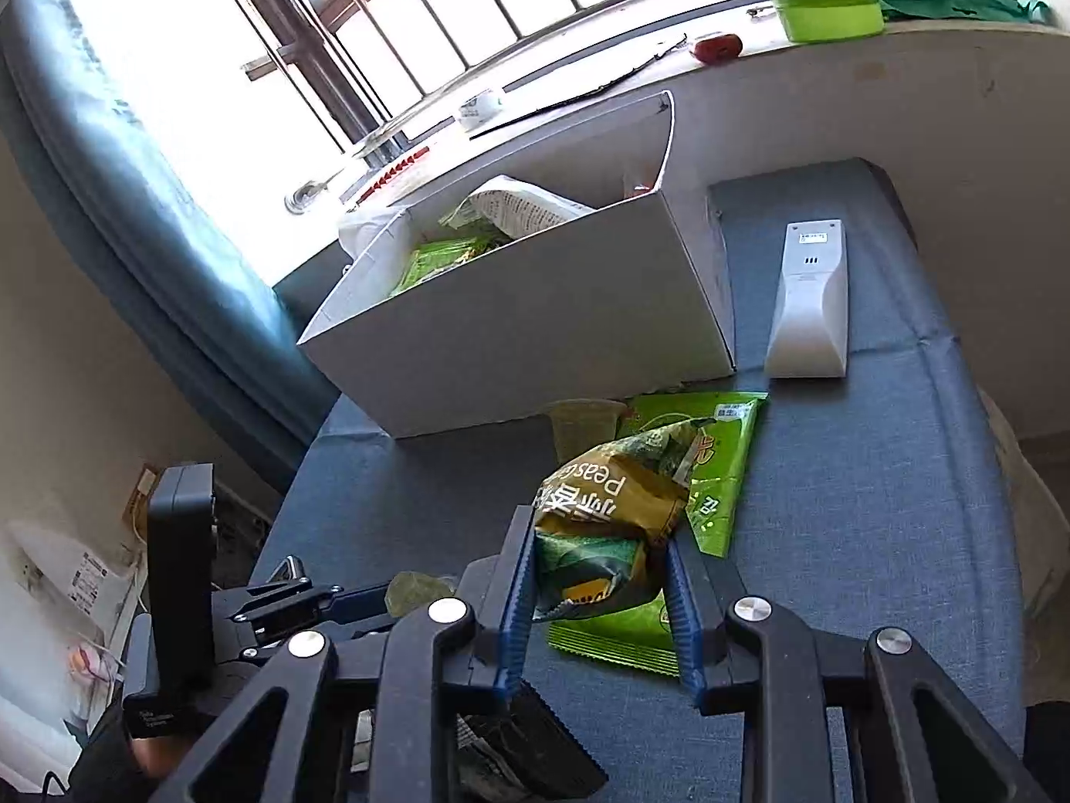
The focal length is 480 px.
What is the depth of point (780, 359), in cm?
23.6
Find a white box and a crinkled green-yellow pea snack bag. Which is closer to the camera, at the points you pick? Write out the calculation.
White box: at (614, 301), depth ≈ 23.4 cm
Crinkled green-yellow pea snack bag: at (610, 510), depth ≈ 10.3 cm
Compare the depths: 10.3 < 23.4
Answer: crinkled green-yellow pea snack bag
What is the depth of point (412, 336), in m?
0.275
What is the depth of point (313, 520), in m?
0.367
